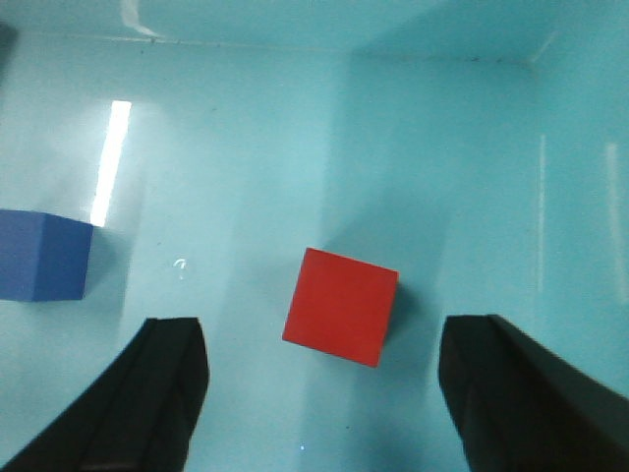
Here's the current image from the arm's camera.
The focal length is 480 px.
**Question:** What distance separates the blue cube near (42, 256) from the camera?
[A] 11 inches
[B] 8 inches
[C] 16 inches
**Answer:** B

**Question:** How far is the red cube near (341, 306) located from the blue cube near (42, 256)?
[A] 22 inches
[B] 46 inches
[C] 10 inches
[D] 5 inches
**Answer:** D

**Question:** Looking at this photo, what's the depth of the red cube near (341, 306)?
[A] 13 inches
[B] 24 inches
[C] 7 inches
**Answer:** C

